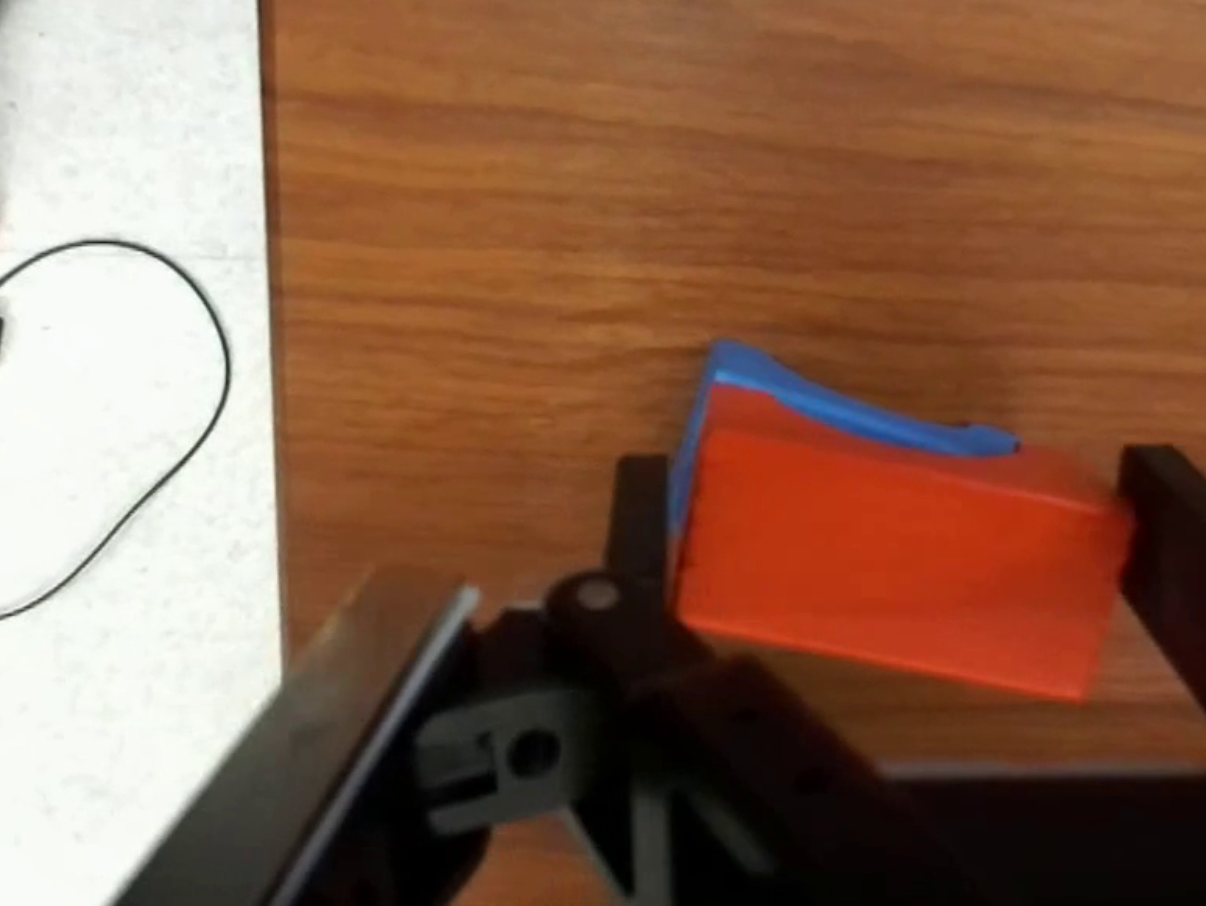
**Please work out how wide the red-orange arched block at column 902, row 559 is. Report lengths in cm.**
3.1 cm

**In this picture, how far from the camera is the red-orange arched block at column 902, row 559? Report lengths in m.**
0.159 m

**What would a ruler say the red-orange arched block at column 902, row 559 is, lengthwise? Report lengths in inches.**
2.4 in

